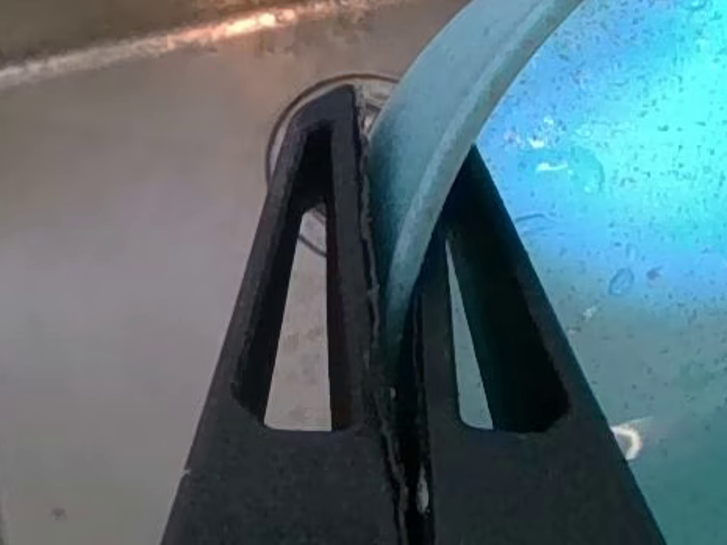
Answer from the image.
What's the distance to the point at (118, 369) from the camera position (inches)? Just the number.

20.2

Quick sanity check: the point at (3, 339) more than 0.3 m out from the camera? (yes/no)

Yes

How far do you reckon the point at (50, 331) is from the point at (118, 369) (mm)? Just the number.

39

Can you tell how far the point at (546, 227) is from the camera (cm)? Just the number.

16.8

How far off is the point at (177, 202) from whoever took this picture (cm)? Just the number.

54.1

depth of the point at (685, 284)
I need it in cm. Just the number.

17.6

